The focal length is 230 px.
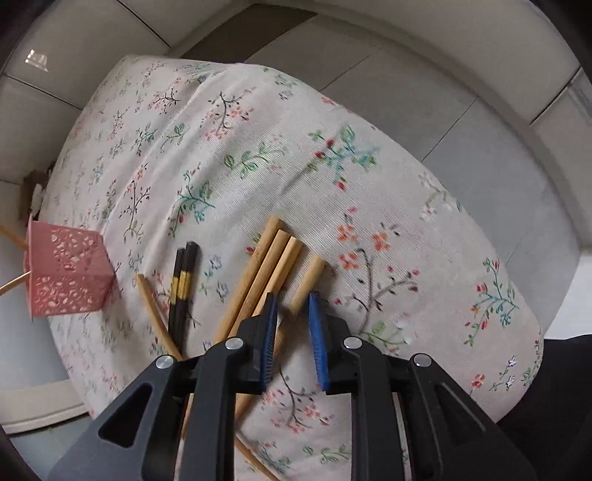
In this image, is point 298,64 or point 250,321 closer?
point 250,321

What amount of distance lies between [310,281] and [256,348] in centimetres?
5.2

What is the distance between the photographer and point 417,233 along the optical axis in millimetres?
109

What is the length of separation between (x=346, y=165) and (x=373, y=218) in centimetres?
3.4

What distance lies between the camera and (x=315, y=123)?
0.421 ft

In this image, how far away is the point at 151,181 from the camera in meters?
0.169

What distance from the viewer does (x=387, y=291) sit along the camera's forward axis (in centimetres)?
11.2

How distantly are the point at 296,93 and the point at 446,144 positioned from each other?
1.397 ft

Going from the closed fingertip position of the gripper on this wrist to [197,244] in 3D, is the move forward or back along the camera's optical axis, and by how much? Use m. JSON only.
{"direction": "forward", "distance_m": 0.019}

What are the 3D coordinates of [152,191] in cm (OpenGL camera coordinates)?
(-12.1, 4.6, -16.8)

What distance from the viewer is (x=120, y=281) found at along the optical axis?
0.175m

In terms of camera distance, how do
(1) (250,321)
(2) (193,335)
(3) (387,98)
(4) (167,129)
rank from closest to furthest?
(1) (250,321)
(2) (193,335)
(4) (167,129)
(3) (387,98)

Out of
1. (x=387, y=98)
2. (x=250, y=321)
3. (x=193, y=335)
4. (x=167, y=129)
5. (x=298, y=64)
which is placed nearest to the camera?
(x=250, y=321)

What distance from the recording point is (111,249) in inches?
7.23

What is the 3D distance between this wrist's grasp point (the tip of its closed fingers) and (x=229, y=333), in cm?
4.5

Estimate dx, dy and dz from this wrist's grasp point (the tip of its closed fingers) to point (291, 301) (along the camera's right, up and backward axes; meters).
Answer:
(-0.002, 0.005, 0.003)

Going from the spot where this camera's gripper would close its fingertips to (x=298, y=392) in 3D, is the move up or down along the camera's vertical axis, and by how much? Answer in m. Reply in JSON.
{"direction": "down", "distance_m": 0.054}

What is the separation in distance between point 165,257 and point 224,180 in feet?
0.244

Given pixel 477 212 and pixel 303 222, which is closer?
pixel 303 222

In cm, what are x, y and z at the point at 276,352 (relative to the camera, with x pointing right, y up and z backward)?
(-0.9, -6.4, -12.7)

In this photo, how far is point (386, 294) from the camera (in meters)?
0.112

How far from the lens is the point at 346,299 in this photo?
0.118m

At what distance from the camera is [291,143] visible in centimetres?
13.2

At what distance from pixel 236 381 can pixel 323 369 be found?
0.095 feet

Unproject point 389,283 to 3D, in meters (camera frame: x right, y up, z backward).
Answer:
(0.051, -0.020, -0.112)

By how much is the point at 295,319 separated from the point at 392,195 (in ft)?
0.287

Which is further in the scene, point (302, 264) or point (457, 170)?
point (457, 170)
